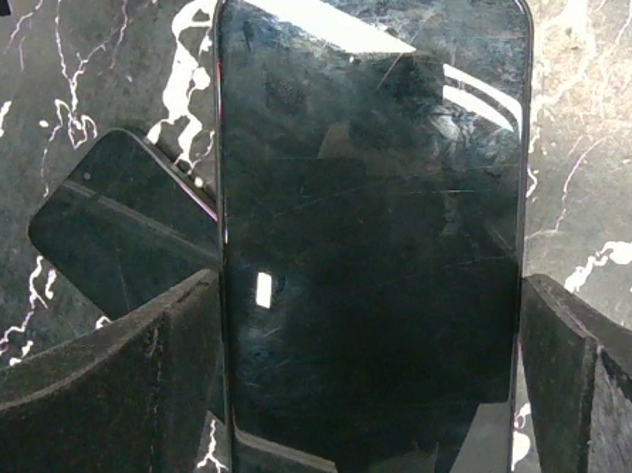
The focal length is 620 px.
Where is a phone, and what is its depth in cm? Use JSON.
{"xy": [375, 64], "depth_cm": 13.5}
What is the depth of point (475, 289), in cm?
14.3
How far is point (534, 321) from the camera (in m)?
0.133
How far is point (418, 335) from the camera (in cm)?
14.5
